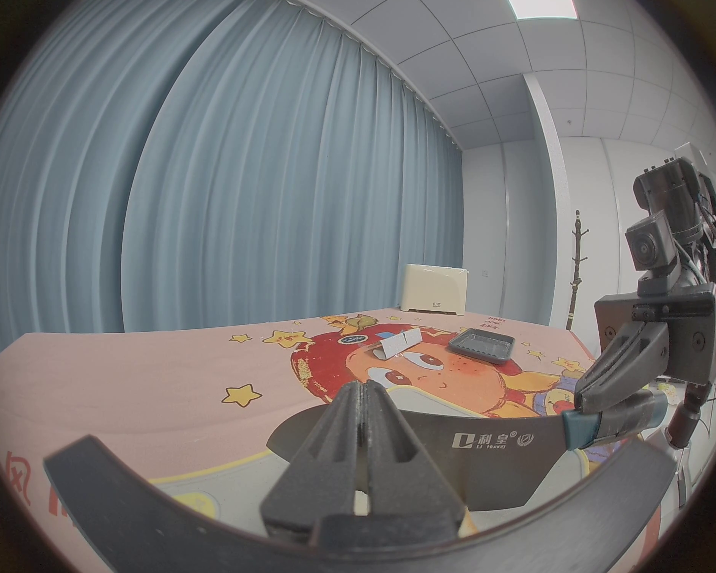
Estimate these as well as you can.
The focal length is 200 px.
Give me the depth of the point at (479, 329). Give it in m. Use a full sentence.
The distance between the lens and the point at (479, 329) is 0.406 meters.
Is the point at (529, 274) nearer to the camera than the point at (492, 306), or the other way round? Use a full sentence.
When the point at (492, 306) and the point at (529, 274) are compared by distance to the camera, the closer is the point at (529, 274).
Could you tell me how far apart the point at (205, 378) and the point at (490, 340) really are? Give it in m. Use a full sentence.
The estimated distance from the point at (490, 340) to the point at (205, 378) is 0.486 meters.
Tell me the distance from the viewpoint to the point at (490, 340). Give it in m. Use a full sentence.
Looking through the camera, the point at (490, 340) is about 0.364 meters away.
